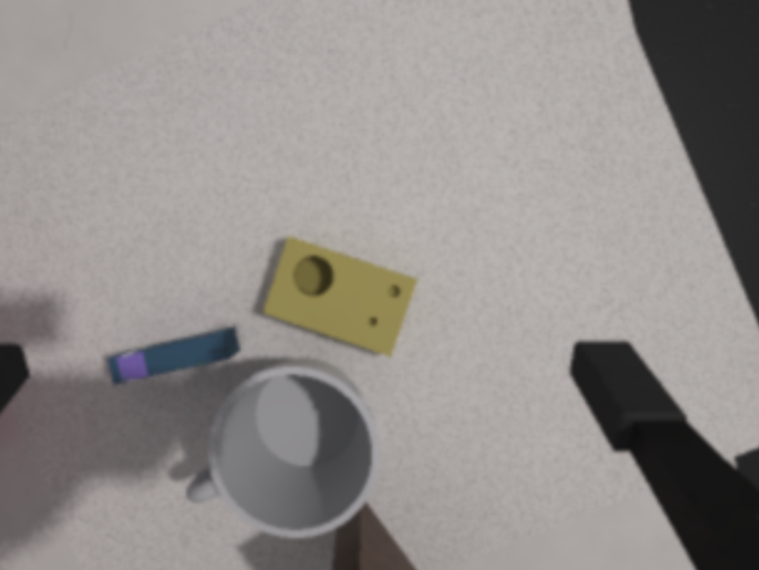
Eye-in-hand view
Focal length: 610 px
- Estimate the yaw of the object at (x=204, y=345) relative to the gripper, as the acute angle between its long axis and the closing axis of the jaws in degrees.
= 12
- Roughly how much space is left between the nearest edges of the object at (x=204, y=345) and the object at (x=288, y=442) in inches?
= 0.7
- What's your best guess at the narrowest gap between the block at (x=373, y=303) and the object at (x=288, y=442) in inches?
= 0.6
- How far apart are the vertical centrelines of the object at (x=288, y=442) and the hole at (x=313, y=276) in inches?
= 3.6
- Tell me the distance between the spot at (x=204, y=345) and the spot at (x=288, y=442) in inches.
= 3.4
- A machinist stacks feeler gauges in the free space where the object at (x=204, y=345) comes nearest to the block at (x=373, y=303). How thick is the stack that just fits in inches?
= 0.9
